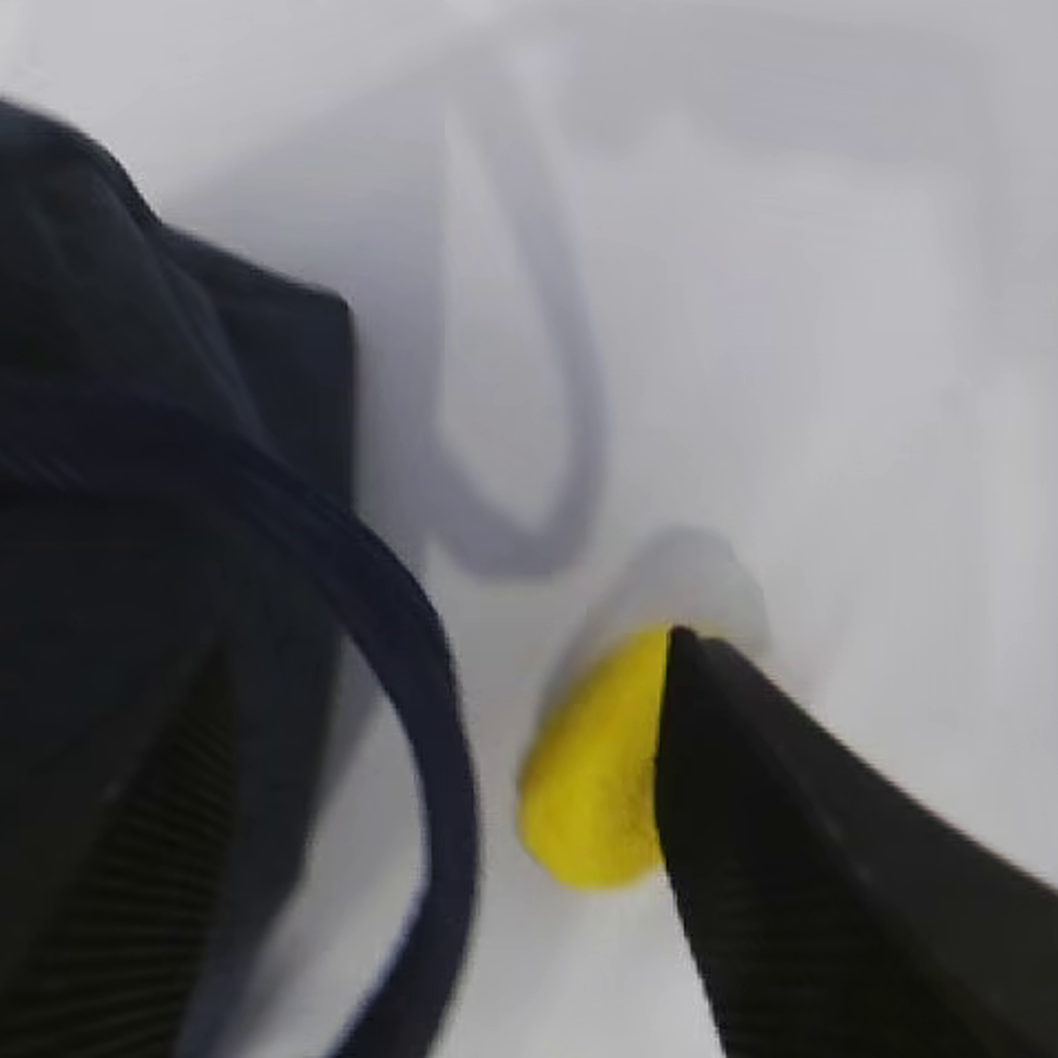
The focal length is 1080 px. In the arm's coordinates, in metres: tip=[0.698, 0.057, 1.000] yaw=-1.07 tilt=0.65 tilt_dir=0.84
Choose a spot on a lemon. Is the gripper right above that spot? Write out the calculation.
Lemon: pixel (589, 773)
Where the gripper would land: (589, 692)
Gap right in the picture ≈ 0.000 m
Gap up in the picture ≈ -0.019 m
Picture right, in the arm's axes = (cos(yaw), sin(yaw)) = (cos(-1.07), sin(-1.07)) = (0.480, -0.877)
Picture up, in the arm's axes = (-sin(yaw), cos(yaw)) = (0.877, 0.480)
Move = gap right × picture right + gap up × picture up = 0.000 × (0.480, -0.877) + (-0.019) × (0.877, 0.480) = (-0.017, -0.009) m
Goal = tip + move = (0.698, 0.057) + (-0.017, -0.009) = (0.681, 0.048) m
Length of the move = √((-0.017)² + (-0.009)²) = 0.019 m
Lined up (within 0.02 m)? 0.019 < 0.02, so yes
